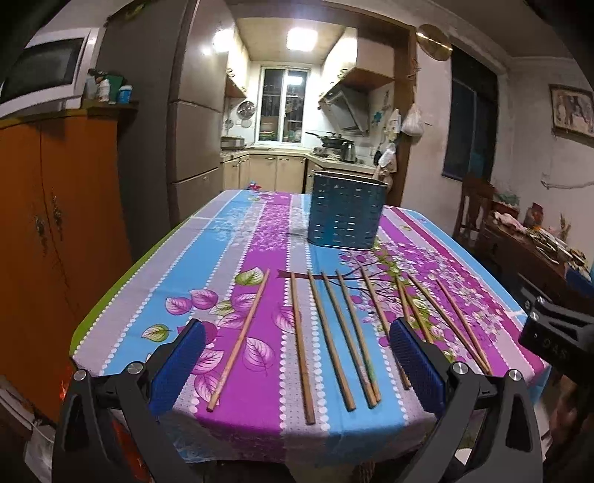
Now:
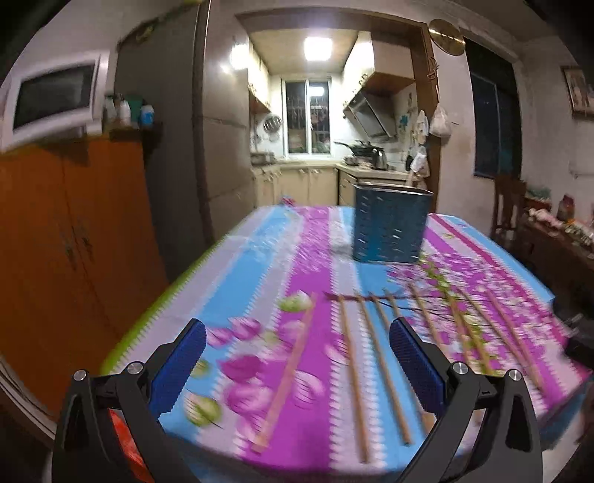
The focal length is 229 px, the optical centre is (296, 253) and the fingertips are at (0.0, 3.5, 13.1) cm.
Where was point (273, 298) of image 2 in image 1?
[231, 273]
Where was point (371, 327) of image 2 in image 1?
[319, 303]
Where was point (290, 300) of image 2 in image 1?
[246, 275]
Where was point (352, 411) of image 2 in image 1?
[299, 376]
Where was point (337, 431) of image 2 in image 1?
[286, 393]
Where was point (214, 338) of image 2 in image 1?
[174, 307]
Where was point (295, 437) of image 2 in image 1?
[246, 397]
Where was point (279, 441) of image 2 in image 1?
[230, 400]
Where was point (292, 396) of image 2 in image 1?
[243, 359]
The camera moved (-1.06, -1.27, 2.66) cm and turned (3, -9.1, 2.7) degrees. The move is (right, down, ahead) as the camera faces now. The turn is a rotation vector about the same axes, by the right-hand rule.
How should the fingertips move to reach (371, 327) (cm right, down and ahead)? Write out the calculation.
Same point in image 1: (319, 303)
Lens distortion: too large to triangulate
Depth by eye ≈ 26.7 cm
Right of the camera ≈ 9.4 cm
Down from the camera ≈ 9.4 cm
From the fingertips = (right, down, depth) − fingertips = (9.4, 9.4, 26.7) − (0.0, 3.5, 13.1) = (9.4, 5.9, 13.6) cm
Between the fingers? no
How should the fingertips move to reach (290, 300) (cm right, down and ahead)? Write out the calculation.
Same point in image 1: (246, 275)
Lens distortion: small
Without the rotation = (246, 275) rotated by (-3, 9.1, -2.7) degrees = (284, 288)
Parallax in y = 288 − 300 = -12 px
Pixels from centre = 288 − 253 = 35 px
Depth = (focal length × move down − pixels from centre × move ahead) / parallax = (229 × (-1.27) − 35 × 2.66) / (-12) = (-290.83 − 93.1) / (-12) = -383.93 / (-12) = 32.0 cm
Right of the camera = (x − centre x) × depth / focal length = (290 − 296) × 32.0 / 229 = -0.8 cm
Down from the camera = (y − centre y) × depth / focal length = (300 − 253) × 32.0 / 229 = 6.6 cm
From the fingertips = (right, down, depth) − fingertips = (-0.8, 6.6, 32.0) − (0.0, 3.5, 13.1) = (-0.8, 3.1, 18.9) cm
Between the fingers? no
